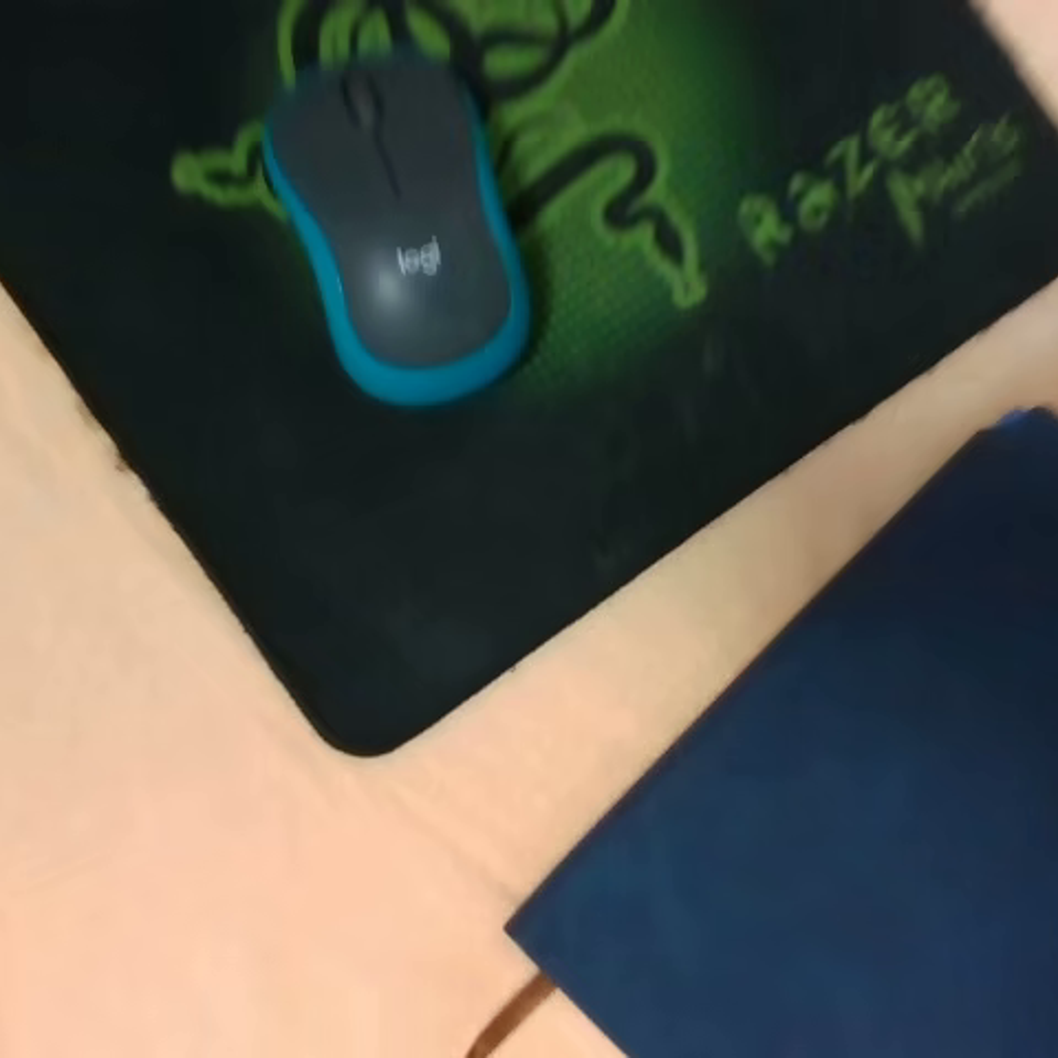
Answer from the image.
the teal-and-grey mouse width:
5.2 cm.
the navy notebook observed depth:
37.2 cm.
true distance the teal-and-grey mouse at pixel [400, 232] to the navy notebook at pixel [891, 818]:
20.8 cm.
the teal-and-grey mouse measured length:
9.1 cm.
